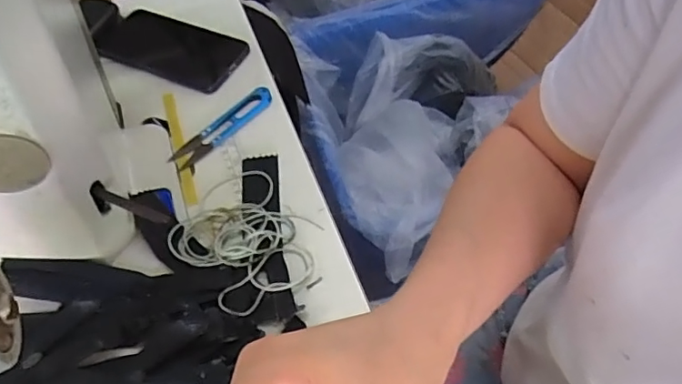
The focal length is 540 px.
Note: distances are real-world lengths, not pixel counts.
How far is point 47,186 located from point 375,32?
26.36 inches

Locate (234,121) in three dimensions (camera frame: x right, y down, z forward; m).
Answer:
(-0.104, -0.069, 0.528)

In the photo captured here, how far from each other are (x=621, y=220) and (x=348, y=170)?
44.4 cm

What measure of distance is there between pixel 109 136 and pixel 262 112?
0.145 meters

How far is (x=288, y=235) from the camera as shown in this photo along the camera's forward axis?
17.58 inches

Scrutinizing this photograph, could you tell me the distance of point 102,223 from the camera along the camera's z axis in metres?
0.410

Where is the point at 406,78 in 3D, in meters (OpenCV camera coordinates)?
(0.108, -0.185, 0.880)

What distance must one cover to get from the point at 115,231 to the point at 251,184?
0.393 ft

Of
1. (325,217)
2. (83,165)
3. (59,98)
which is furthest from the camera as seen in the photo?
(325,217)

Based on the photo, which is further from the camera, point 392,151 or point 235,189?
point 392,151

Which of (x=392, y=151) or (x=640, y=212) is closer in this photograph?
(x=640, y=212)

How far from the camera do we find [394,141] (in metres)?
0.707

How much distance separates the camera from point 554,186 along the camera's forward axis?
0.355 m

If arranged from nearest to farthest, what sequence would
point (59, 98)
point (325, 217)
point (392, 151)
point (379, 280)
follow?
point (59, 98)
point (325, 217)
point (379, 280)
point (392, 151)

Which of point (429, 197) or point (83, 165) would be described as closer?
point (83, 165)

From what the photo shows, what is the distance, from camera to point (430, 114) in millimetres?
856

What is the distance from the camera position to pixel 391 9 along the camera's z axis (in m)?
0.913

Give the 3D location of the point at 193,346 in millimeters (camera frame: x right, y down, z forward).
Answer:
(-104, 108, 382)

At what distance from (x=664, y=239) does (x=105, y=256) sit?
0.380m

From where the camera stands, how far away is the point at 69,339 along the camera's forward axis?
1.275 feet

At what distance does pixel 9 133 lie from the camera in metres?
0.312

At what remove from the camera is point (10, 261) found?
0.394m

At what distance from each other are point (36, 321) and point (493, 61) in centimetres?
89.3
